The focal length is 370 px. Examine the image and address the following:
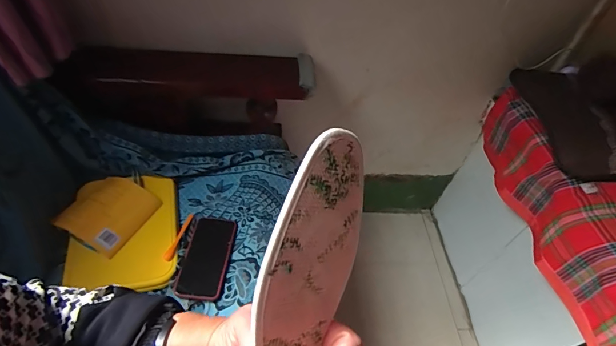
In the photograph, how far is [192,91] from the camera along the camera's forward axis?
77.7 centimetres

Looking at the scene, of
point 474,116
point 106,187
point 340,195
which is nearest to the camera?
point 340,195

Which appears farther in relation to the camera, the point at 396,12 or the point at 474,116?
the point at 474,116

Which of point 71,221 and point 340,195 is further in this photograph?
point 71,221

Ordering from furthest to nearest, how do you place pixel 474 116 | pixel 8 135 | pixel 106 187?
1. pixel 474 116
2. pixel 106 187
3. pixel 8 135

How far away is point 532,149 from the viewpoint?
2.770ft

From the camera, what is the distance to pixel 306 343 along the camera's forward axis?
0.747ft

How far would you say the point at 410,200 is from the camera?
1304 mm

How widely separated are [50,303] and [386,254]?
41.13 inches

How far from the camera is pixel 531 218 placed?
32.24 inches

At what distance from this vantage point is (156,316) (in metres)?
0.299

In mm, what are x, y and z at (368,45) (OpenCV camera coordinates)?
(143, -301, 880)

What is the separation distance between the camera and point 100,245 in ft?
2.145

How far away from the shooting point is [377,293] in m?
1.176

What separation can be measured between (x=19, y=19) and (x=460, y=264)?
1.255 m

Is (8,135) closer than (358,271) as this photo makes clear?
Yes

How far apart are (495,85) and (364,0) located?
1.364 feet

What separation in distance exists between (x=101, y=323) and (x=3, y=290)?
0.072m

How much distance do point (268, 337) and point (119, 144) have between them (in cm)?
68.4

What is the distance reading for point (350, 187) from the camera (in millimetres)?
227

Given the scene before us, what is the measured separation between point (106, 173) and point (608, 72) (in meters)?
1.124

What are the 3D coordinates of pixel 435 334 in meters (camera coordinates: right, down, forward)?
(0.373, 0.474, 1.086)

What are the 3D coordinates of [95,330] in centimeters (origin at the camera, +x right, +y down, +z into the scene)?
(-16.9, 12.6, 29.6)
